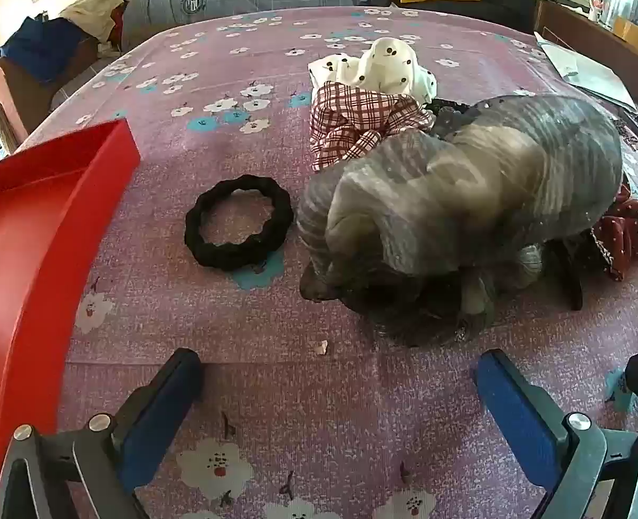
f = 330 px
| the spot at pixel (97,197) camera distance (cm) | 14.7 |
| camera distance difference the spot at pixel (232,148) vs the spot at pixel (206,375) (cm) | 8.3 |
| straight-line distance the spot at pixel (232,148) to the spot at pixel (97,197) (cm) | 9.0 |
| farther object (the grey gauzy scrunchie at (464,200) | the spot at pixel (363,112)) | spot at pixel (363,112) |
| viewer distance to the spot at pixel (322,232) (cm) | 7.2 |
